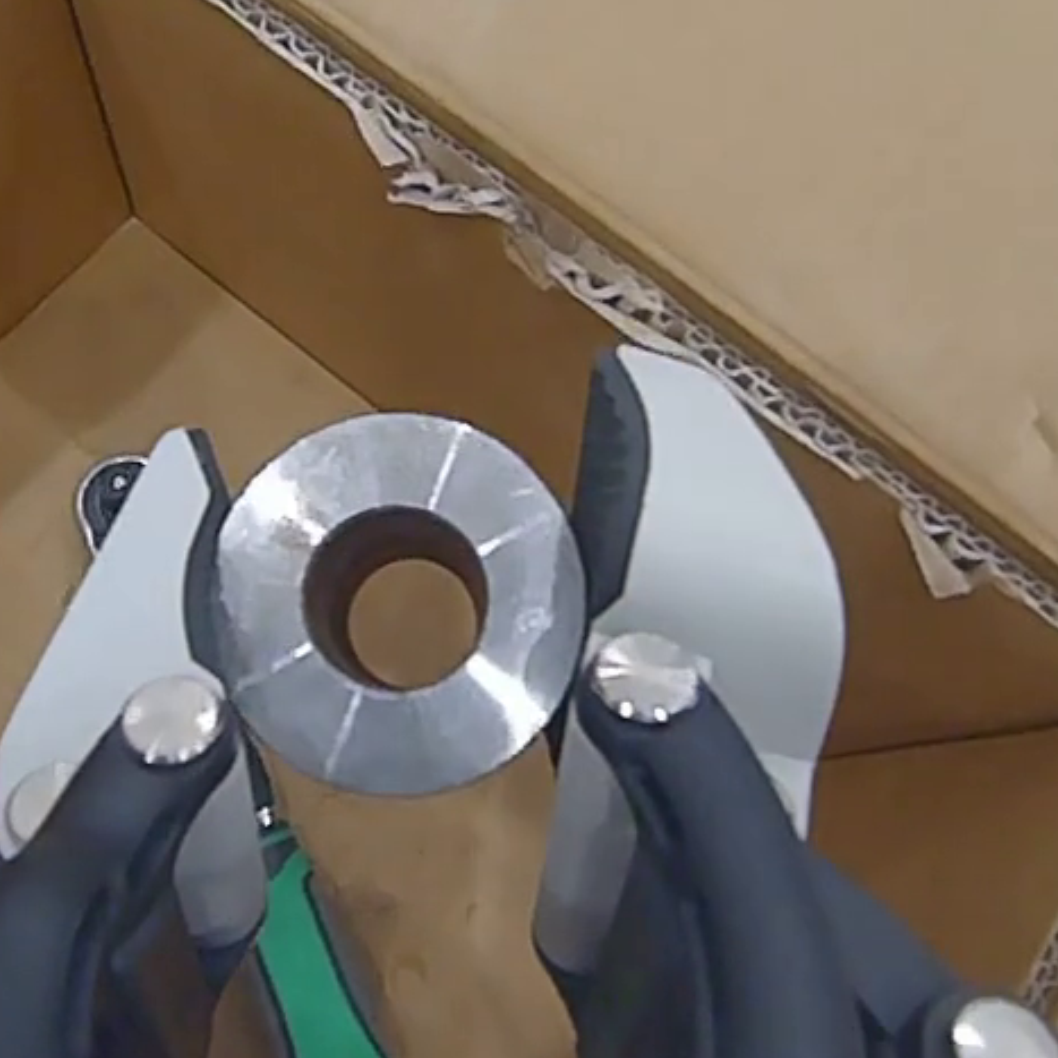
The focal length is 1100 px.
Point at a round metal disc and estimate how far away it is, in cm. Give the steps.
Position in the image: (356, 495)
Endpoints: (398, 415), (398, 796)
Span in pixels = 796 − 415 = 381 px
Physical span ≈ 3.8 cm
Depth = focal length × physical span ÷ span in pixels = 1100 × 3.8 ÷ 381 = 11.0 cm
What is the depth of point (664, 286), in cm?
21.0
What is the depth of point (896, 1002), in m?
0.072
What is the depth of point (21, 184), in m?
0.313
